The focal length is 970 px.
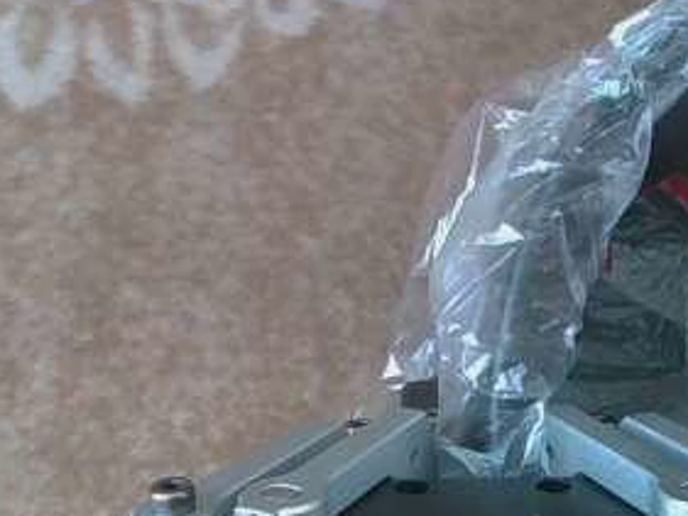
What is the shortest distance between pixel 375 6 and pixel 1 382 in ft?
0.858

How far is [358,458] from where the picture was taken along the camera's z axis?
162 mm

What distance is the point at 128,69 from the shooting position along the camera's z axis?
48.4 centimetres

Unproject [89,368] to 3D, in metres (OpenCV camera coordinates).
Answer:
(-0.116, 0.050, 0.455)

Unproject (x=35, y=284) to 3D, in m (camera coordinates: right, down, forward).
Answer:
(-0.143, 0.012, 0.460)

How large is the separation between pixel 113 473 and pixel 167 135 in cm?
16.1

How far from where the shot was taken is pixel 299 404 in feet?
1.516

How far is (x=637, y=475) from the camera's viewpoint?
152 mm

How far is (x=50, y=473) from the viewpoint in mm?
445

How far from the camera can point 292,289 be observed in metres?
0.473

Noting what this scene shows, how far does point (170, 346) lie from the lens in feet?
1.512

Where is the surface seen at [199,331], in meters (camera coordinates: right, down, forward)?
(-0.067, 0.034, 0.464)

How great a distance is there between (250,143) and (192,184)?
3.6cm

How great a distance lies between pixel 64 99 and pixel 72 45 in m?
0.029

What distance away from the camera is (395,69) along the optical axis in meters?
0.500

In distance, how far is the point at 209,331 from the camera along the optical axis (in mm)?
465
